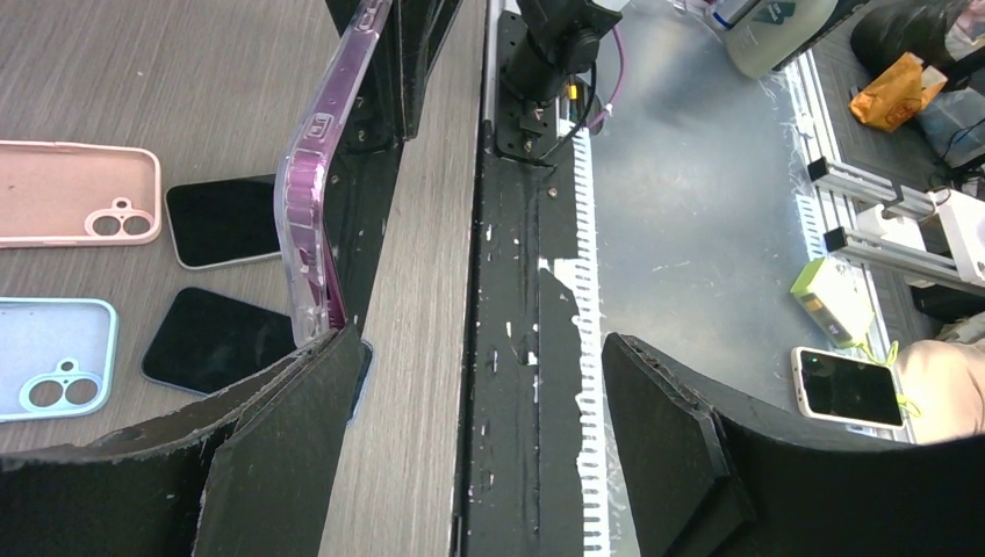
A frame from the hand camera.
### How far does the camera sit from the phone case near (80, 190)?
Roughly 35.4 centimetres

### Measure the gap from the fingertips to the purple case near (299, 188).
Roughly 6.6 centimetres

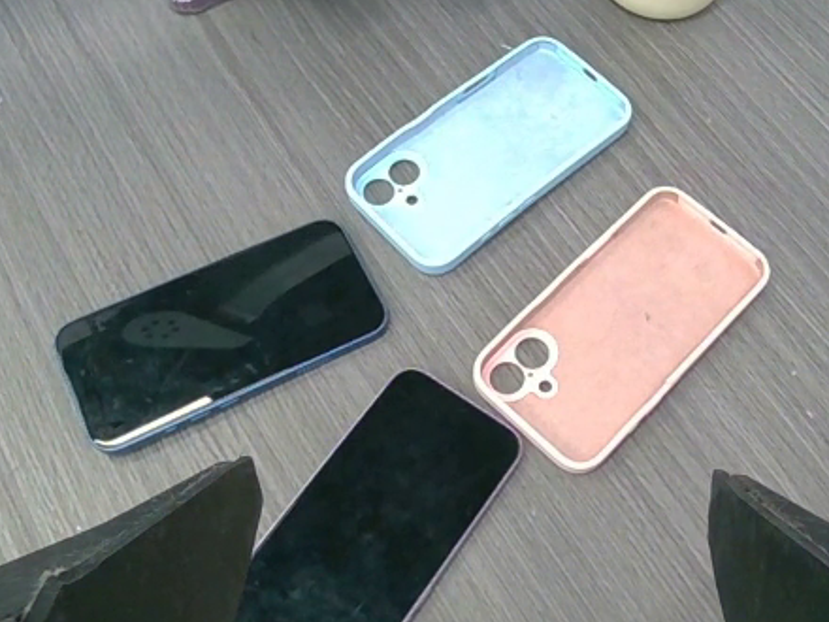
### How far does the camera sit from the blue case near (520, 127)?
Roughly 44.0 centimetres

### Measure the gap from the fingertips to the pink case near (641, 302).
Roughly 27.2 centimetres

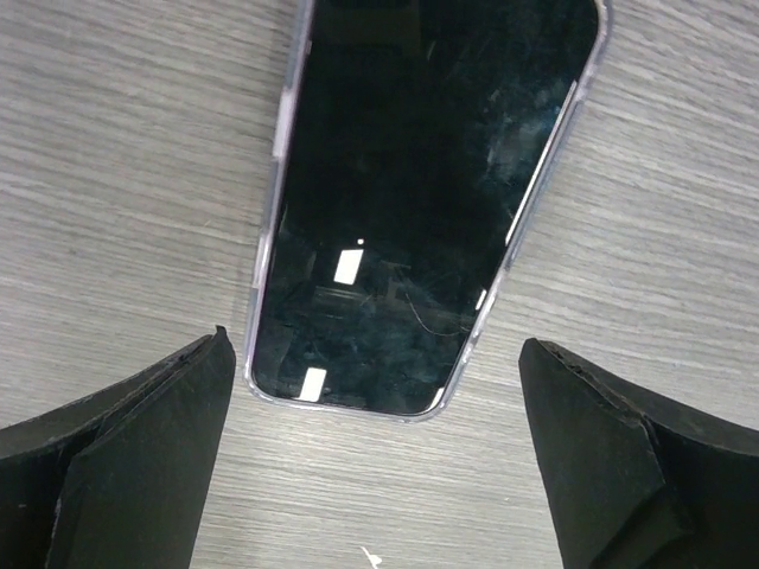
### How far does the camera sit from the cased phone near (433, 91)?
Roughly 13.0 centimetres

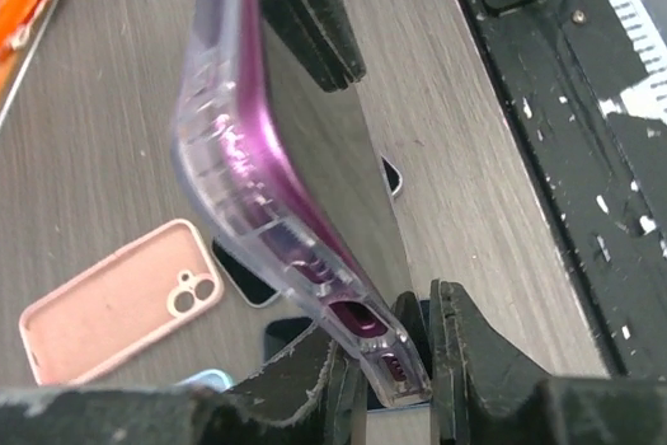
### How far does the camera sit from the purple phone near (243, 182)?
Roughly 7.2 centimetres

